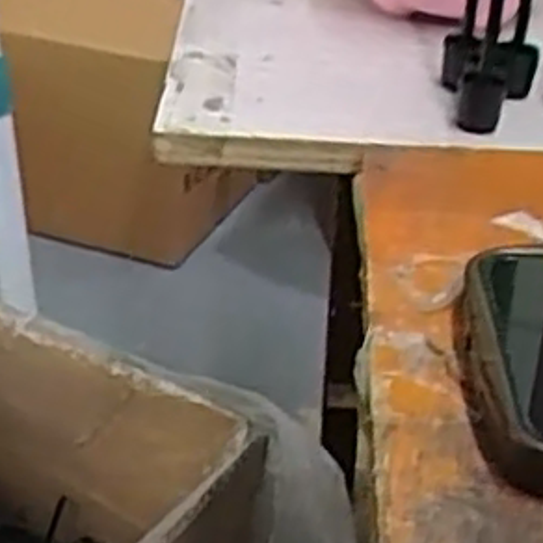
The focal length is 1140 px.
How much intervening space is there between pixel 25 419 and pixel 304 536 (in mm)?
258

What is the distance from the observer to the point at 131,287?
1605 millimetres

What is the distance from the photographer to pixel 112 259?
5.247ft

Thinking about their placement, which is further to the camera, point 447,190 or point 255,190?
point 255,190

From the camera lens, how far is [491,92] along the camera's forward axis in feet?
1.194

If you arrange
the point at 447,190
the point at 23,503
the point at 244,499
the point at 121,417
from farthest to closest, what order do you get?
1. the point at 23,503
2. the point at 121,417
3. the point at 244,499
4. the point at 447,190

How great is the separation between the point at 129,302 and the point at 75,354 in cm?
90.5

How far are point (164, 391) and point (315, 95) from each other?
0.308 meters

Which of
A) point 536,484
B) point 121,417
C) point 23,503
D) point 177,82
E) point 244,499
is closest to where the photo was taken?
point 536,484

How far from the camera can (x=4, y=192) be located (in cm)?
119.3

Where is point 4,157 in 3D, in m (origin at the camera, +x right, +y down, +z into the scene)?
(-0.260, -0.110, 1.147)

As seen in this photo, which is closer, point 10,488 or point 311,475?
point 311,475

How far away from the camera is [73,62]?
4.799 feet

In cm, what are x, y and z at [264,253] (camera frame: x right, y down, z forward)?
(-0.9, -2.4, 162.5)

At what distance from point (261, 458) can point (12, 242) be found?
69.6 centimetres

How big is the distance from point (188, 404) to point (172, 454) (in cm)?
5.5

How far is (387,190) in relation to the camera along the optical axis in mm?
329

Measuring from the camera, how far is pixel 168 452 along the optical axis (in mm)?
708

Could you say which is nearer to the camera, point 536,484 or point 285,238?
point 536,484

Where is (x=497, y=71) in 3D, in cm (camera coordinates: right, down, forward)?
(7.2, -6.4, 37.0)

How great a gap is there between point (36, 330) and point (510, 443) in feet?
1.750

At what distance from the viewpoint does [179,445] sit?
0.696 metres

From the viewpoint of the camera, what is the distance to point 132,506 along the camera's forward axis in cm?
76.9
